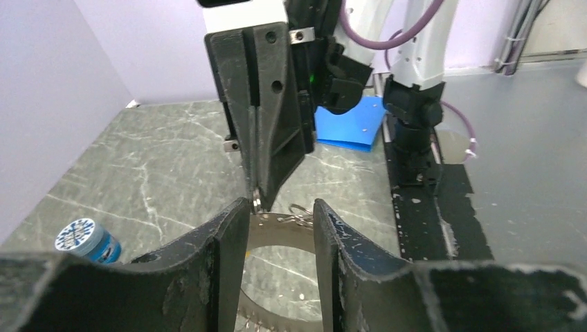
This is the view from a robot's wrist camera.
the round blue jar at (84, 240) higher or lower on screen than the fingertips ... lower
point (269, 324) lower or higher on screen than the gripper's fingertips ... lower
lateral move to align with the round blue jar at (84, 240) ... left 300 millimetres
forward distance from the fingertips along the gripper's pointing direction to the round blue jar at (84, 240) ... 108 millimetres
